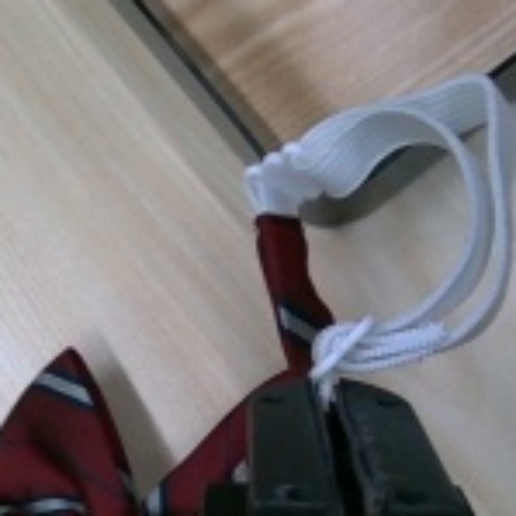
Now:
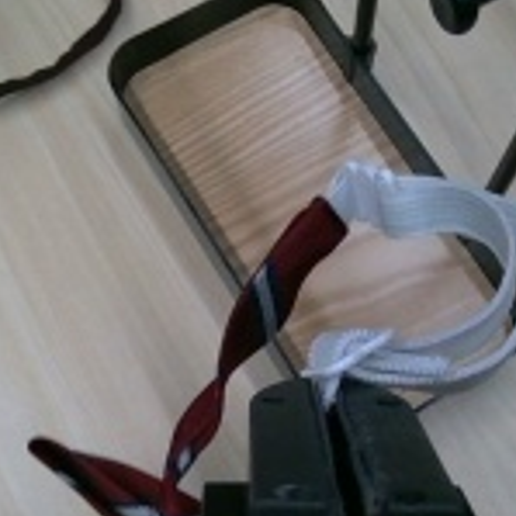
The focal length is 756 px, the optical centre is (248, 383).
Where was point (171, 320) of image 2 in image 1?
[59, 89]
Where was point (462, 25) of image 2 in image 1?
out of view
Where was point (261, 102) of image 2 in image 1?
out of view
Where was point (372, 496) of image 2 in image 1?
on the gripper
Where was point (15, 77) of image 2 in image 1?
out of view
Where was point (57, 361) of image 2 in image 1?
out of view
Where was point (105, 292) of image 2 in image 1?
out of view
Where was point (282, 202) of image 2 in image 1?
out of view
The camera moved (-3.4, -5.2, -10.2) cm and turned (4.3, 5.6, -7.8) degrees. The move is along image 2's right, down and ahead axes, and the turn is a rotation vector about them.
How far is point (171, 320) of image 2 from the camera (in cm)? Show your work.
Same point in image 1: (59, 89)
Lens distortion: small
Without the rotation = (59, 89) rotated by (-4.3, -5.6, 7.8) degrees = (23, 118)
Disparity in y = 118 - 320 = -202 px
Pixels from centre = 118 - 383 = -265 px
Depth = (focal length * move down - pixels from centre * move ahead) / disparity = (756 * (-5.2) - (-265) * (-10.2)) / (-202) = (-3931.2 - 2703) / (-202) = -6634.2 / (-202) = 32.8 cm
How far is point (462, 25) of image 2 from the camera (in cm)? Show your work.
Same point in image 1: out of view, so can't triangulate
Estimated depth ~ 14.8 cm
